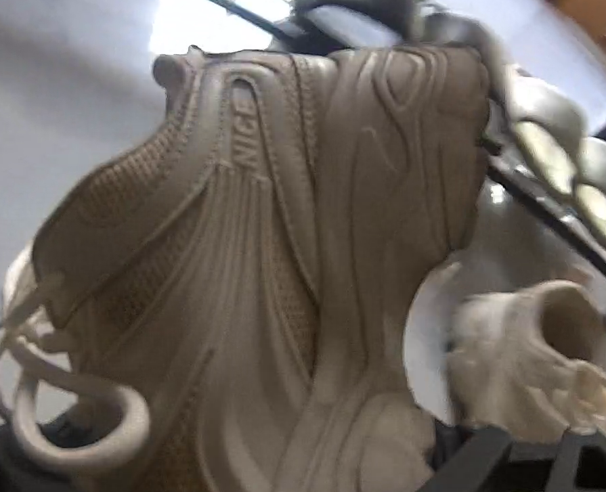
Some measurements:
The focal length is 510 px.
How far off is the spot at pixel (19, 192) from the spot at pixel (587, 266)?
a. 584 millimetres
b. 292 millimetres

a.

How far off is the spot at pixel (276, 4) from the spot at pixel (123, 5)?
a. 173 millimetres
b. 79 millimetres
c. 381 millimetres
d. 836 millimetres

a.

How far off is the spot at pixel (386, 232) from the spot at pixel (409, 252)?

8 millimetres.

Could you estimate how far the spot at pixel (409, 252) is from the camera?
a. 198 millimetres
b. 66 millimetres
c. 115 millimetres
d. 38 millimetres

c.

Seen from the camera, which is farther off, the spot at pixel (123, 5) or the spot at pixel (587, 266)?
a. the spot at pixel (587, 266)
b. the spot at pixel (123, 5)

a.

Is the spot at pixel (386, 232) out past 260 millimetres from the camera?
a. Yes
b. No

b.

